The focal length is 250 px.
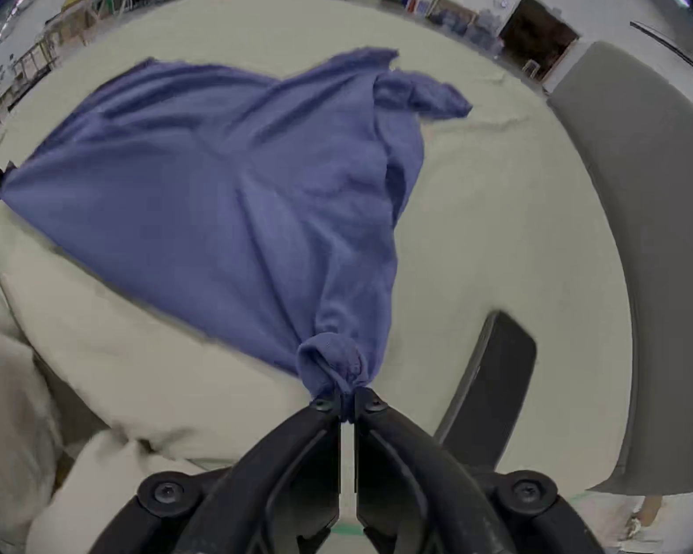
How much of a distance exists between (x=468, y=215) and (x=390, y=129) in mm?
129

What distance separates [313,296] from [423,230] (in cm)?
13.9

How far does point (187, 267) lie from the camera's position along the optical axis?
0.115 meters

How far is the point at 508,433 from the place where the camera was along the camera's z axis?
160 mm

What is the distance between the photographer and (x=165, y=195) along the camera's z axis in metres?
0.122

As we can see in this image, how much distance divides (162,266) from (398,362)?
0.162 metres

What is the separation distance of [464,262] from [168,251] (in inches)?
9.06

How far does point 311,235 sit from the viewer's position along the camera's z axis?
0.431 feet

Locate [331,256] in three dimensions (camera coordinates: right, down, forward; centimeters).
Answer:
(-0.7, -1.1, 12.8)

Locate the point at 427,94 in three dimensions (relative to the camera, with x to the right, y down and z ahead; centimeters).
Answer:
(11.2, -25.3, 27.7)

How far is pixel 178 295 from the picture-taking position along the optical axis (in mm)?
110

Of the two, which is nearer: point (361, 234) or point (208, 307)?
point (208, 307)

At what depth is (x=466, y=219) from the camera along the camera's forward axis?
238 mm

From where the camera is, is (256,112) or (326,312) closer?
(326,312)

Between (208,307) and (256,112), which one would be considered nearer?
(208,307)

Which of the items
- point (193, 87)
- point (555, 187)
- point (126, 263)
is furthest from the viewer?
point (555, 187)

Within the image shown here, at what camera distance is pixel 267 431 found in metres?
0.135

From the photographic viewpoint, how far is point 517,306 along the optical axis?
21.6 cm

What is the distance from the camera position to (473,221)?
0.788ft

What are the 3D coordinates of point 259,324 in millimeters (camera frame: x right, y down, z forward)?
(-42, 23, 114)

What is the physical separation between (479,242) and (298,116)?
0.666 feet

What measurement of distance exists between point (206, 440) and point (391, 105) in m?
0.301

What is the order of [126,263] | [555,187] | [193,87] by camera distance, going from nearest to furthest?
1. [126,263]
2. [193,87]
3. [555,187]
